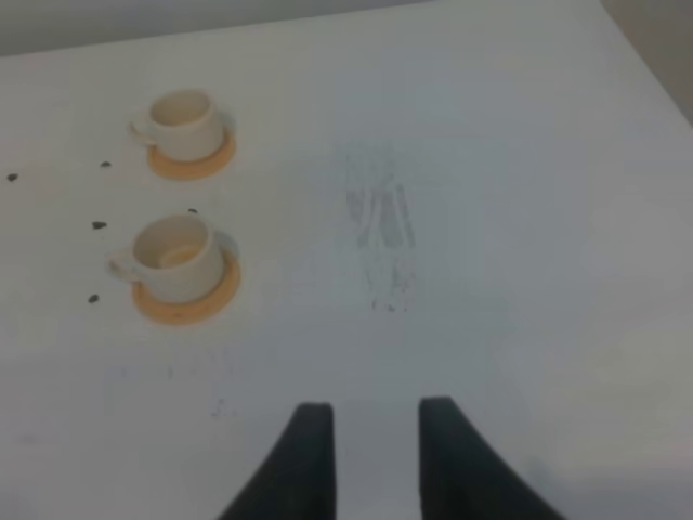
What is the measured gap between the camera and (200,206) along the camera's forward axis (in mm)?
493

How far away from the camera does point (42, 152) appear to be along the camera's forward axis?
0.553 meters

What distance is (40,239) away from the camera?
48.2 centimetres

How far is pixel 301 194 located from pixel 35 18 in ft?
1.323

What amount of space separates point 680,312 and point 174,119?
1.262ft

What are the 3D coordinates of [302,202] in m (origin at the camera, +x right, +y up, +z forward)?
(-0.031, 0.047, 0.487)

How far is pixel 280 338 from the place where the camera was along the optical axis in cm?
40.7

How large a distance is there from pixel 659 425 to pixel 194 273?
33.5cm

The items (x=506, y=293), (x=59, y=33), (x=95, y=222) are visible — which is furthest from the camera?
(x=59, y=33)

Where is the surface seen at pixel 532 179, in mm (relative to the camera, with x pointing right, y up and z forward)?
(138, 63, 482)

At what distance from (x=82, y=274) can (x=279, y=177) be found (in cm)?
16.0

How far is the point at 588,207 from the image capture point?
458 millimetres

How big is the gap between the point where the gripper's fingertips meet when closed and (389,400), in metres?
0.258

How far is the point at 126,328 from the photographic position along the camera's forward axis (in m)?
0.422

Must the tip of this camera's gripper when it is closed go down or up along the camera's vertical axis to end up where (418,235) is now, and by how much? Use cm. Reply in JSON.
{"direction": "up", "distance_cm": 5.1}

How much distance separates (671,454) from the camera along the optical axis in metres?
0.097

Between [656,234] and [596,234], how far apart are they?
0.126 feet

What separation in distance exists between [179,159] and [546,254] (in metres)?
0.286

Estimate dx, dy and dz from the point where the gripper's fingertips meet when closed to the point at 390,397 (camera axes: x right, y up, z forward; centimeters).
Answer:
(2.2, -4.5, 25.4)

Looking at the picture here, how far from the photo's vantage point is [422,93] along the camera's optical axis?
0.564m

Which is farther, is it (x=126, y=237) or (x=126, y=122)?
(x=126, y=122)

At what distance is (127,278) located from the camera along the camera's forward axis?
17.17 inches

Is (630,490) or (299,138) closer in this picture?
(630,490)

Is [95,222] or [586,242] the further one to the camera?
[95,222]

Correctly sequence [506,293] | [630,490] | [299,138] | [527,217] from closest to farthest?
[630,490], [506,293], [527,217], [299,138]

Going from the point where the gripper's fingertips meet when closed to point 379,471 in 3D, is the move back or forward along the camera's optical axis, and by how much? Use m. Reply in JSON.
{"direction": "forward", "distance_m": 0.226}

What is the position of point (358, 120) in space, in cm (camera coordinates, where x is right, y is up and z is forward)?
(1.2, 12.0, 54.6)
